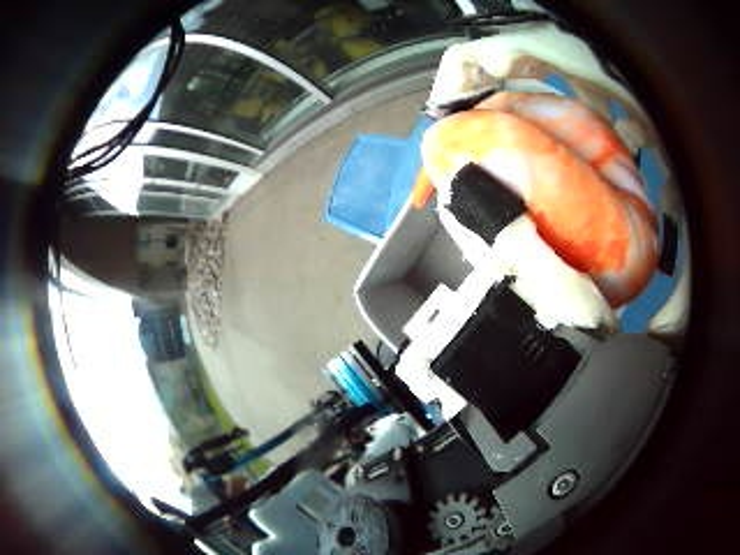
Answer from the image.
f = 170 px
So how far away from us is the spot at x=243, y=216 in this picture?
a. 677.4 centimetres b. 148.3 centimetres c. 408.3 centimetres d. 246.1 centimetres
d
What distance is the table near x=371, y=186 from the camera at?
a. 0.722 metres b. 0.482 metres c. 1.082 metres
a
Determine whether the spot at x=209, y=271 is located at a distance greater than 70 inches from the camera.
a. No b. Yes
b
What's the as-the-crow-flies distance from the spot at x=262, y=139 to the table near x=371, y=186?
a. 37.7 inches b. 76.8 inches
b
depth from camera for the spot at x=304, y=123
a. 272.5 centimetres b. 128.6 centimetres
b
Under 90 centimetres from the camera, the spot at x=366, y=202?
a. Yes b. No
a
